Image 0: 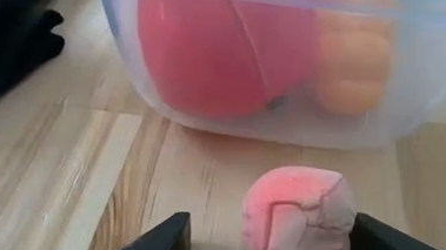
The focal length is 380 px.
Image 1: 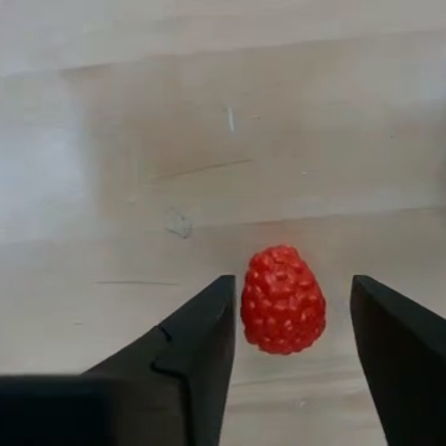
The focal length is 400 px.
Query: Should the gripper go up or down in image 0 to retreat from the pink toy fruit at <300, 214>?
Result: down
